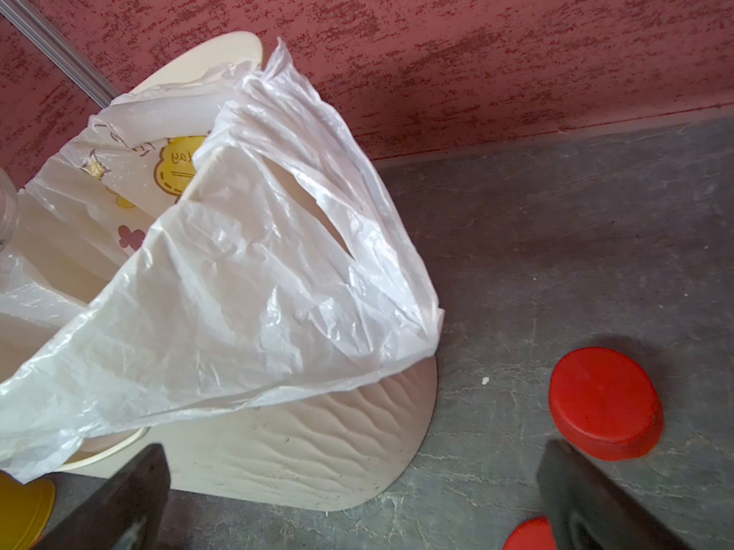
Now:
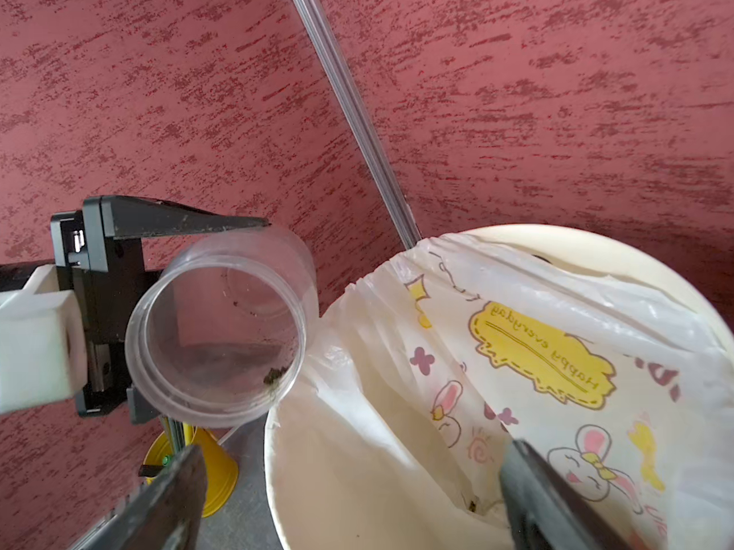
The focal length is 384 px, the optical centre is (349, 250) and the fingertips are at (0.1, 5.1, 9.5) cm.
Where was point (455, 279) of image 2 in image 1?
[126, 142]
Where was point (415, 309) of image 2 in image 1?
[106, 191]
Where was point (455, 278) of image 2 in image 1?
[125, 141]
